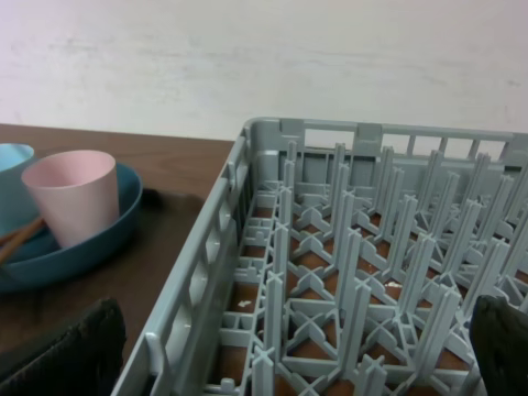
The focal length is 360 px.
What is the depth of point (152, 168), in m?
0.526
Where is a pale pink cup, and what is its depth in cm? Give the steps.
Position in the image: (84, 190)
Edges: (41, 211), (115, 171)
Apparent size = √((115 − 41)² + (211 − 171)²) = 84 px
True size ≈ 7.1 cm
Distance from the camera = focal length × true size ÷ apparent size = 360 × 7.1 ÷ 84 = 30.4 cm
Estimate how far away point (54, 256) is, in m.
0.285
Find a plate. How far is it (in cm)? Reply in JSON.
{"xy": [42, 264], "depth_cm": 28.3}
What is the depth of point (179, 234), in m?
0.389
